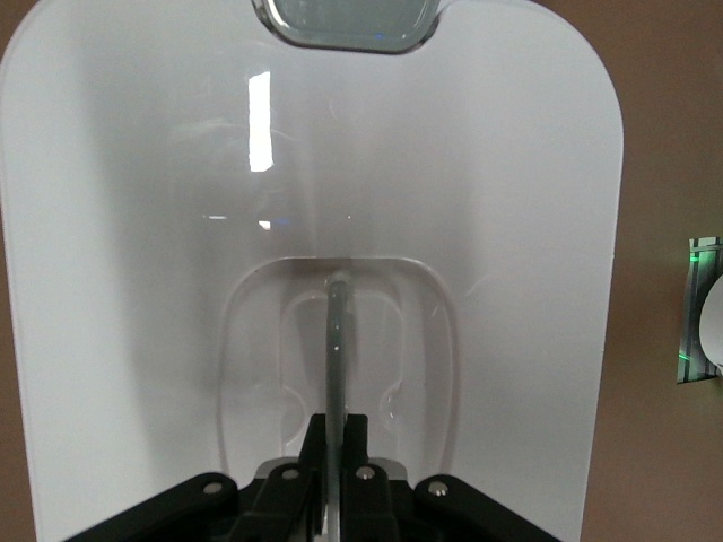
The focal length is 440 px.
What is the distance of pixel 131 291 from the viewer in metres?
0.167

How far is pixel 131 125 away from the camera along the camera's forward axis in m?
0.157

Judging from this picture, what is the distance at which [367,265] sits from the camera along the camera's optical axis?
18.0cm

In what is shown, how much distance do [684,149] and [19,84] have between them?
0.631 m

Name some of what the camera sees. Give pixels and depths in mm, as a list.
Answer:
- lid [147,225]: 164 mm

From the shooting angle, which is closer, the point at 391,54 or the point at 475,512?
the point at 475,512

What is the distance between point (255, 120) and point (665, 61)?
539mm

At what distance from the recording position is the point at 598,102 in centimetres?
17.2

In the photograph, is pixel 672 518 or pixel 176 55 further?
pixel 672 518

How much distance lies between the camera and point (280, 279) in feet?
0.573

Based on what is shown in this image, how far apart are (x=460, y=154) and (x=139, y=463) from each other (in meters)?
0.176

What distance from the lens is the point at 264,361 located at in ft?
0.587

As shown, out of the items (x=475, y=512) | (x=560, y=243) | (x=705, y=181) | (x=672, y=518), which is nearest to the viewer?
(x=475, y=512)

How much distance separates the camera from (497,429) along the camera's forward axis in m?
0.193

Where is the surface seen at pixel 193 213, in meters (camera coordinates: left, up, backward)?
(0.065, 0.024, -0.166)

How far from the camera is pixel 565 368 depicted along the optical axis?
19.2 centimetres

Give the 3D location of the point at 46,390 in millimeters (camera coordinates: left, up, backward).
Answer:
(118, -42, -161)

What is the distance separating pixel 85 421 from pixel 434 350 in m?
0.140
